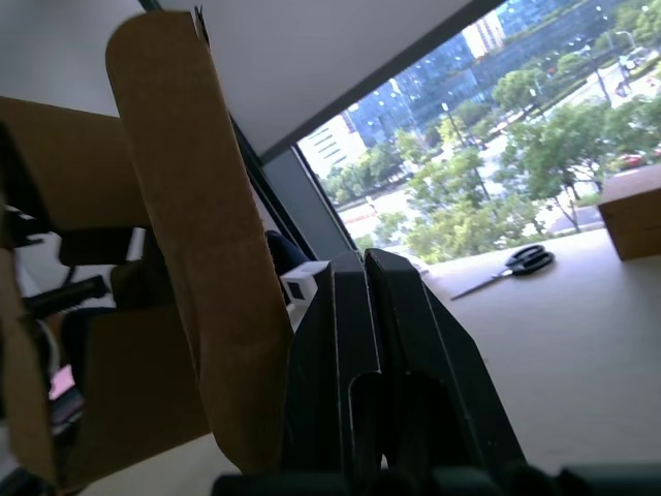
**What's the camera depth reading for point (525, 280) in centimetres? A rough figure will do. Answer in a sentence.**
It's 53 centimeters away.

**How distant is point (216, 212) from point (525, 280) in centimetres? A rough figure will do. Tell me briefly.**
Straight line: 53 centimeters.

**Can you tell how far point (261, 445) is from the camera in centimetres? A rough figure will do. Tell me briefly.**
8 centimeters from the camera.

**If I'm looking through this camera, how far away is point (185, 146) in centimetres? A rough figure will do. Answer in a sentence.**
Point (185, 146) sits about 9 centimeters away.

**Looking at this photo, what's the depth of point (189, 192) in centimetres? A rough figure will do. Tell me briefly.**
Roughly 9 centimeters from the viewpoint.

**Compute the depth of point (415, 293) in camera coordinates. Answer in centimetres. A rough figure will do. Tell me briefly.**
7 centimeters from the camera.

